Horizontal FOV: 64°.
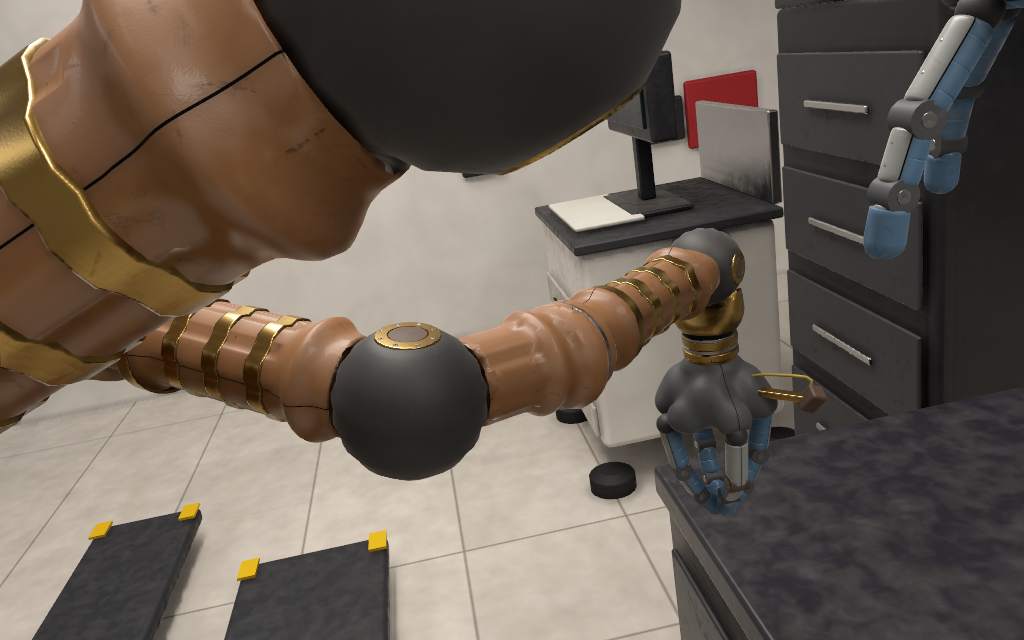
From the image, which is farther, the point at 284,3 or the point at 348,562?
the point at 348,562

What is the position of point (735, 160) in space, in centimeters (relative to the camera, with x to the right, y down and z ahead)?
(86.4, -61.7, 314.3)

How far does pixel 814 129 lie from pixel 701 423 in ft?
4.663

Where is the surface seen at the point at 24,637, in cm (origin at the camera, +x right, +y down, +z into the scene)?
(-169.9, 110.6, 283.4)

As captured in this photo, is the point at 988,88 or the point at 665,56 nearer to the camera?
the point at 988,88

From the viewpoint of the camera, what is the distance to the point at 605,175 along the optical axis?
4.899 m

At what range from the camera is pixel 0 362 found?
21.4 cm

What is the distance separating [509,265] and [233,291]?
1643mm

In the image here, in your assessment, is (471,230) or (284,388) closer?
(284,388)

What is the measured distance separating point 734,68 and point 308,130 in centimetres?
504.2

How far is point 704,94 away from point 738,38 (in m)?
0.372

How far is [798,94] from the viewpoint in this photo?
2.082 meters

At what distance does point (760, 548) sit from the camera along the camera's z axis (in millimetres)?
1238

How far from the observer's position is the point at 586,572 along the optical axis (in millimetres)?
2688

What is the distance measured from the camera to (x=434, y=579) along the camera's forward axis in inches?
109.49

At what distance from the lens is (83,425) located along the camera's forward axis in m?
4.660

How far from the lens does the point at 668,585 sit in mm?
2563

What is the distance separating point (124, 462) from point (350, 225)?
14.366ft

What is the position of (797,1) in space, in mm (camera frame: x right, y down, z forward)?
(715, -797, 2036)

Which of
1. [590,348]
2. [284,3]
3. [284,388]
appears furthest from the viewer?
[590,348]

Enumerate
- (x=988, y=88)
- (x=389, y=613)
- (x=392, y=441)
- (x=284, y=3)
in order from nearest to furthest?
(x=284, y=3) < (x=392, y=441) < (x=988, y=88) < (x=389, y=613)

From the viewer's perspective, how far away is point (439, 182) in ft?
15.639

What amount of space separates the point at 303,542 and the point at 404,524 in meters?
0.393
